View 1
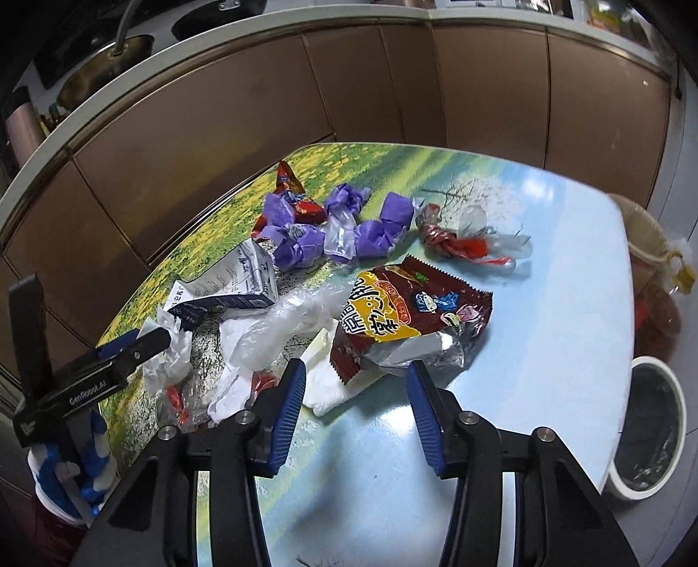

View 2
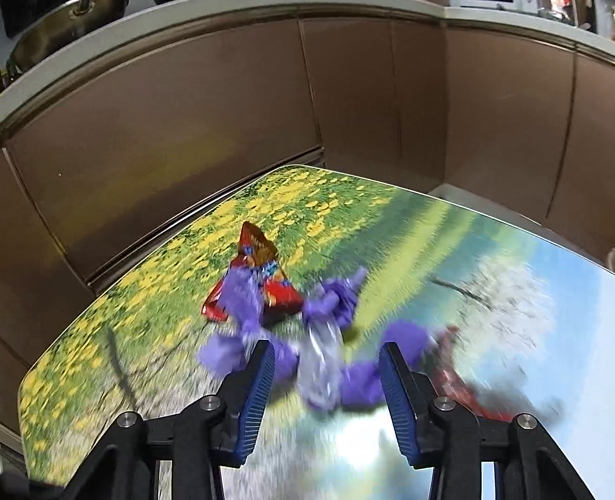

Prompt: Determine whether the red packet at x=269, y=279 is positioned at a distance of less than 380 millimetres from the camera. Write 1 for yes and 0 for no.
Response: 1

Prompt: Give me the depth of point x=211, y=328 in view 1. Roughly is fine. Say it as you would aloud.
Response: Two hundred thirty-eight millimetres.

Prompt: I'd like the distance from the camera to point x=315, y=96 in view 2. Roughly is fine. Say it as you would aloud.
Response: Five hundred fifty-seven millimetres.

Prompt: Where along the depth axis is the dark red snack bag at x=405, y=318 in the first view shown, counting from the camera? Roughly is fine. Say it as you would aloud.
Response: One hundred fifty-one millimetres.

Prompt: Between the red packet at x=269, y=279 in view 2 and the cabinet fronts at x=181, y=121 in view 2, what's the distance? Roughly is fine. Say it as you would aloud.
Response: Three hundred fifty-four millimetres.

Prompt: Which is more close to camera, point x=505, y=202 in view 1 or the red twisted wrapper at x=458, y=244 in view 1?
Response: The red twisted wrapper at x=458, y=244 in view 1.

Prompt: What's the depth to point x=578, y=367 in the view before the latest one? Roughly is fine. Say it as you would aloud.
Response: One hundred thirty-three millimetres.

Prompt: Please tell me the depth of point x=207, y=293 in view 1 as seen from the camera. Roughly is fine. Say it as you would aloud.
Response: Two hundred thirty-two millimetres.

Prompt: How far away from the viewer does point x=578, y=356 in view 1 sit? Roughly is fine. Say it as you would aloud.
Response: One hundred thirty-seven millimetres.

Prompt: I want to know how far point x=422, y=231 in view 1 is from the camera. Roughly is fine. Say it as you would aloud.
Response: Two hundred twenty-four millimetres.

